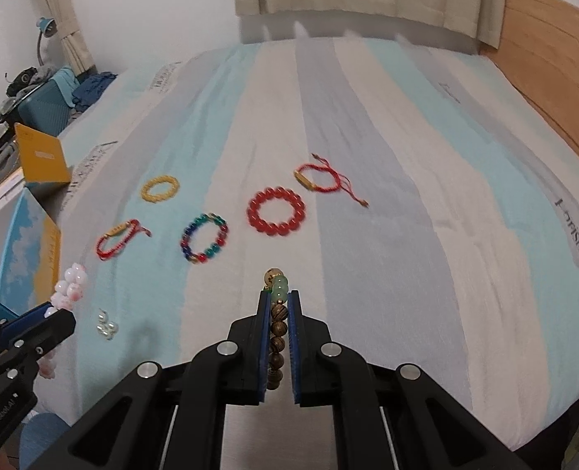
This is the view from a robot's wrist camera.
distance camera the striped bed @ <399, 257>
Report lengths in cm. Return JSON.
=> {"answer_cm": 26.7}
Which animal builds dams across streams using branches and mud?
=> The beaver
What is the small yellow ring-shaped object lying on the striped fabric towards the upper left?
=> It looks like a yellow bracelet.
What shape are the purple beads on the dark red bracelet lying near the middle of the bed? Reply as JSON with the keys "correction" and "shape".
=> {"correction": "The beads are dark red, not purple.", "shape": "round"}
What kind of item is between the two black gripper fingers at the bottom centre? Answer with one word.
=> Bracelet
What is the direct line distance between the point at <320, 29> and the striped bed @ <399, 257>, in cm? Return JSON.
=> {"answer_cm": 112.7}
